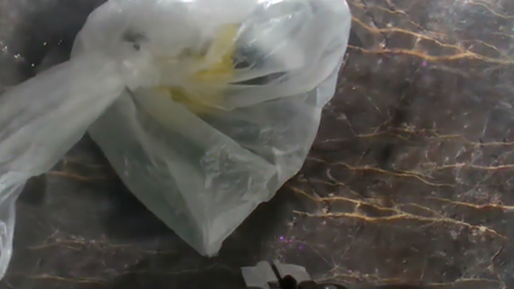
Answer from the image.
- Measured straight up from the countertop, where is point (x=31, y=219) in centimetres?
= 0.0
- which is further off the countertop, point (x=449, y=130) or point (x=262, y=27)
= point (x=262, y=27)
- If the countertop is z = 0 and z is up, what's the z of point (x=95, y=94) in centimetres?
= 10.9
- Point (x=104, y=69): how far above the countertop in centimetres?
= 10.2
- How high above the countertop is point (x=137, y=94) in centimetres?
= 8.6
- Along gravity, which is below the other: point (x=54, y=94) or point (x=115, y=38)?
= point (x=115, y=38)
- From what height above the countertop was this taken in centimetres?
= 38.6
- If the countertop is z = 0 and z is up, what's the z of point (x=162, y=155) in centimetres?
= 10.0
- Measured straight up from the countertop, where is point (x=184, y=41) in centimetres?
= 9.9
